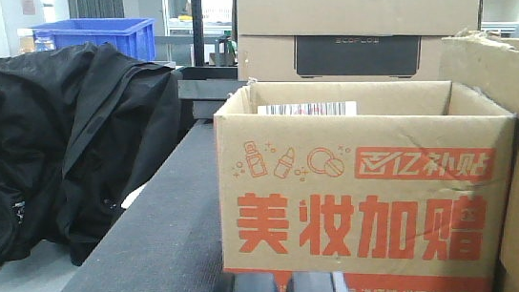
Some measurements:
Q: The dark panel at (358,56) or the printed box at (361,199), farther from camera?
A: the dark panel
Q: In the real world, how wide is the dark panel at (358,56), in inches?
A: 2.7 inches
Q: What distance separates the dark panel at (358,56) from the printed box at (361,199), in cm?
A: 59.6 centimetres
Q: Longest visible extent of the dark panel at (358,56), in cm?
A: 22.9 centimetres
